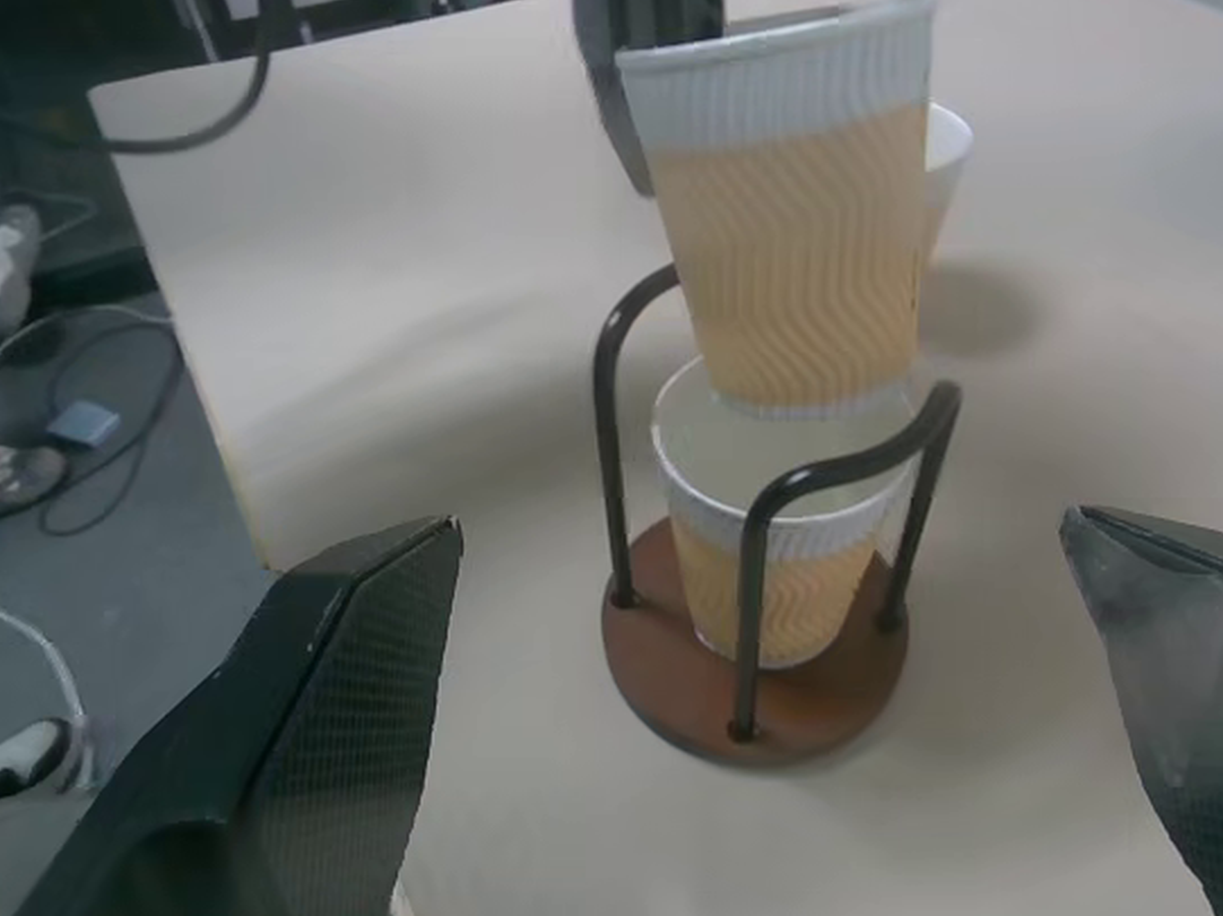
- Test: the paper cup near 781,132 width greater than 2.3 cm?
- Yes.
